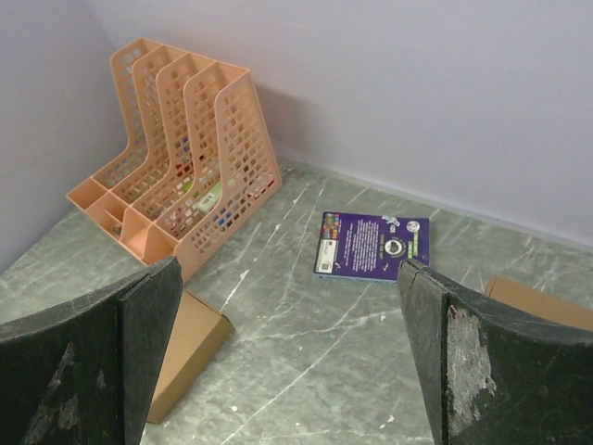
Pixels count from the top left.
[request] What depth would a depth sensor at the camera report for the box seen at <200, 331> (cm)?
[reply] Looks like 56.8 cm.
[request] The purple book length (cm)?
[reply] I'd put the purple book at 19.3 cm.
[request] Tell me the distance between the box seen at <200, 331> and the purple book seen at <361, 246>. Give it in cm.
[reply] They're about 30.7 cm apart.
